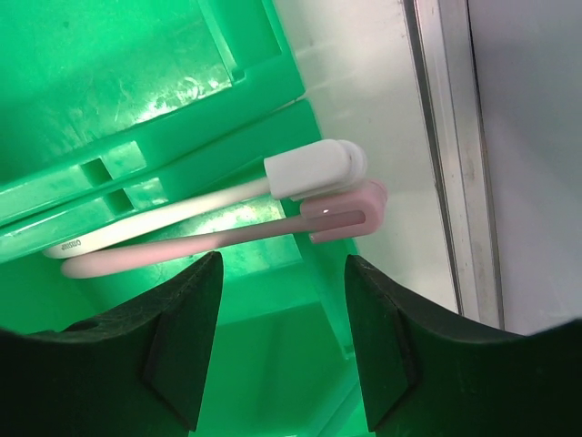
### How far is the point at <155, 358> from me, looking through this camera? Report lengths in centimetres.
Its depth is about 7.6 centimetres.

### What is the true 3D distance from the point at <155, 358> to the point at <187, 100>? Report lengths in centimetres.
My estimate is 11.8 centimetres.

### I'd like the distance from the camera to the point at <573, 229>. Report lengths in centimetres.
Around 15.5 centimetres.

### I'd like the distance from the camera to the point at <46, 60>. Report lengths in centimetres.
I'd estimate 15.7 centimetres.

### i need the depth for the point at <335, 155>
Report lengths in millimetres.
105 millimetres or so.

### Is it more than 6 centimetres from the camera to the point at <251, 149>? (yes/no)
Yes

